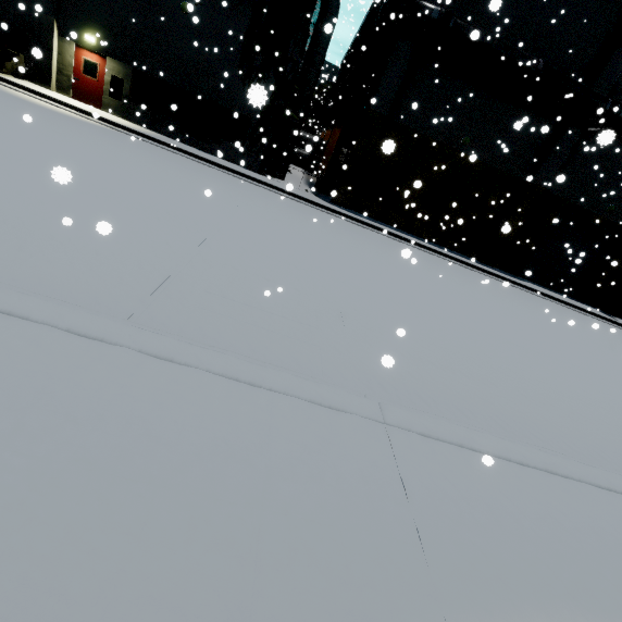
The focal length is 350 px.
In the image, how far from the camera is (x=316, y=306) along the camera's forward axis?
21.4 feet

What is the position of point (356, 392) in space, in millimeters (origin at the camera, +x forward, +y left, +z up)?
(4373, -562, -1024)

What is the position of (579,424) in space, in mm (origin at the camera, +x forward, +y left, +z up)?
(6329, -4802, -2048)

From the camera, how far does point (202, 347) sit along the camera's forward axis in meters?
3.59

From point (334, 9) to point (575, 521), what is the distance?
2187 cm

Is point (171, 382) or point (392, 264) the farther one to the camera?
point (392, 264)

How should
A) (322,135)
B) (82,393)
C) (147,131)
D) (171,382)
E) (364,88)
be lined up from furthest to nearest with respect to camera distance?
1. (322,135)
2. (364,88)
3. (147,131)
4. (171,382)
5. (82,393)

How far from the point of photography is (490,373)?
22.6ft

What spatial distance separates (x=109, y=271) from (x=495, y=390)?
6.56 meters

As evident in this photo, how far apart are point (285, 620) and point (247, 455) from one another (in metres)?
1.05

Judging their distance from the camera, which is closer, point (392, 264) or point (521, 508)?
point (521, 508)

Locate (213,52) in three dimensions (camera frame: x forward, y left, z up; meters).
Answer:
(17.00, 4.73, 12.47)

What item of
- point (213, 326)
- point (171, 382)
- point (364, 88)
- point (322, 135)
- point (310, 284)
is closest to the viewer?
point (171, 382)

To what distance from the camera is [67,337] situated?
119 inches

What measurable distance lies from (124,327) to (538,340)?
11517 millimetres

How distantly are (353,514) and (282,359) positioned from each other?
2.24 m

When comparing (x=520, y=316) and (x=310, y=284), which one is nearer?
(x=310, y=284)

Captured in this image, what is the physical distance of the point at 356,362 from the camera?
518 centimetres

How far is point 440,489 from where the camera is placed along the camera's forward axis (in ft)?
10.3

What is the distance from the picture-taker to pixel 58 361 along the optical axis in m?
2.74

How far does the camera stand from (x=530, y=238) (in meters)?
21.9

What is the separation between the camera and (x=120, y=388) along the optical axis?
2.74 metres

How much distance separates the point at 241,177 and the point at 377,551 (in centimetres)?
1706
